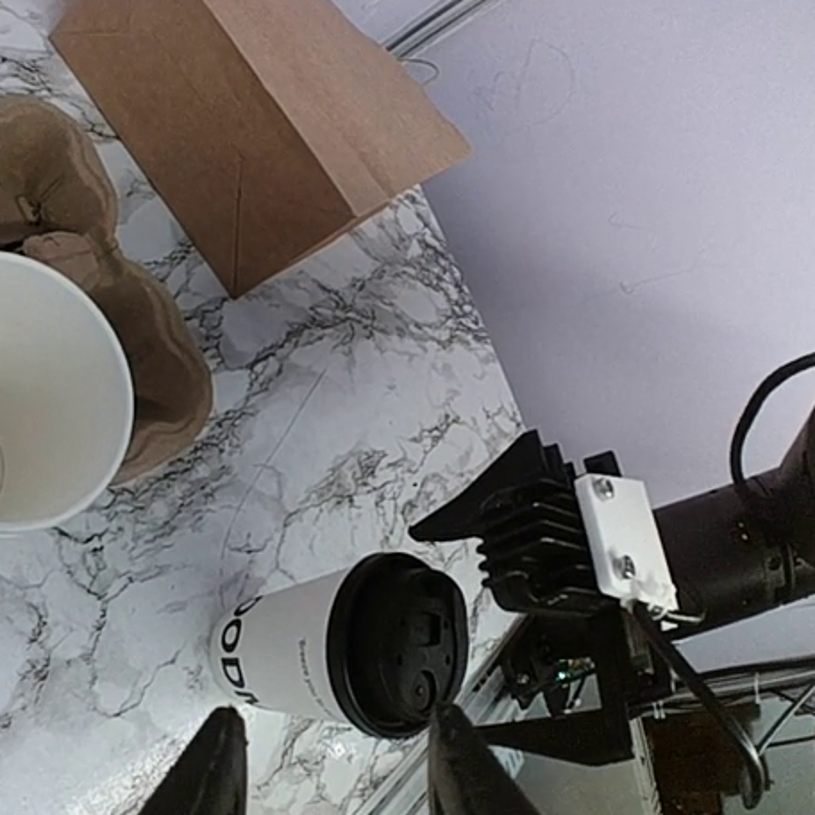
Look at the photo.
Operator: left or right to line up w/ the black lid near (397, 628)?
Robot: The answer is right.
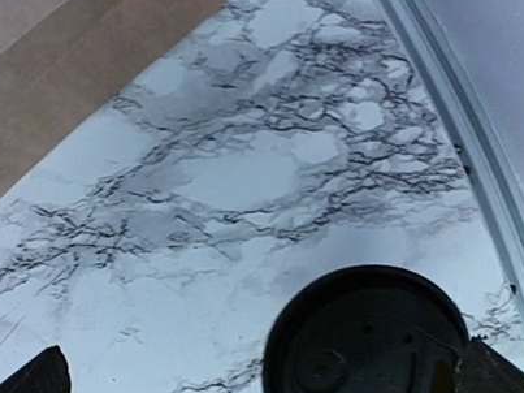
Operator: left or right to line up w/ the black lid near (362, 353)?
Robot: The answer is right.
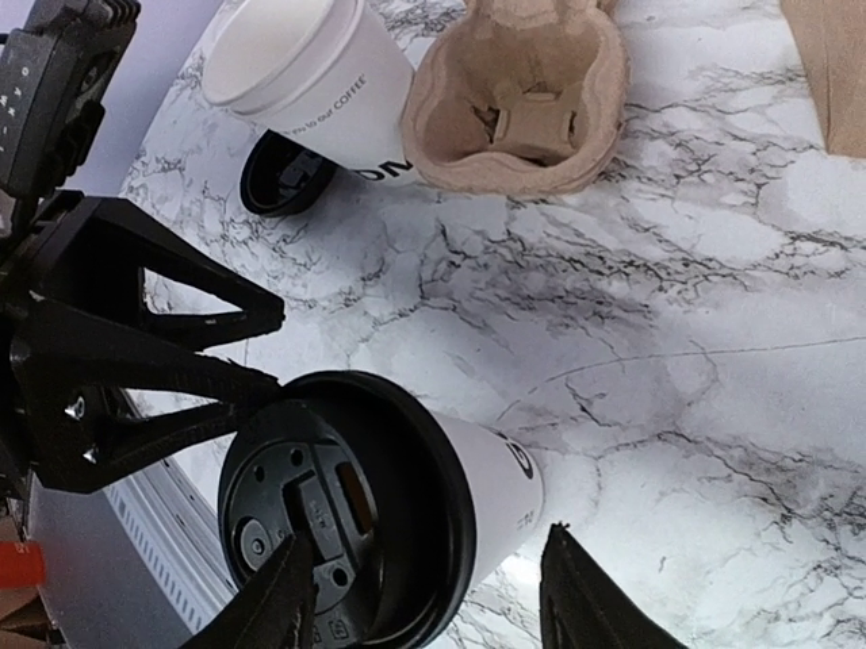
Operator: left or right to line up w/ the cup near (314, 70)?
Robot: The answer is left.
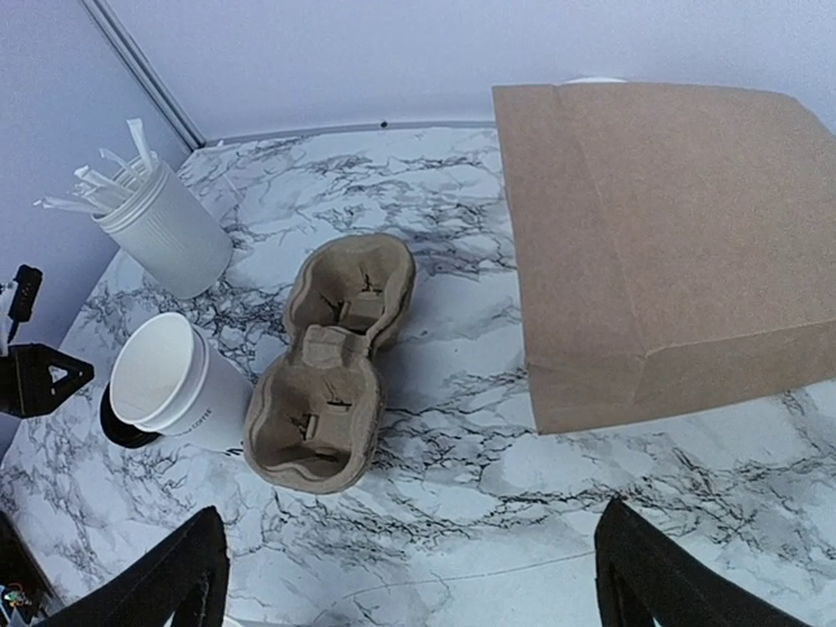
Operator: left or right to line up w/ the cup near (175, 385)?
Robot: The answer is left.
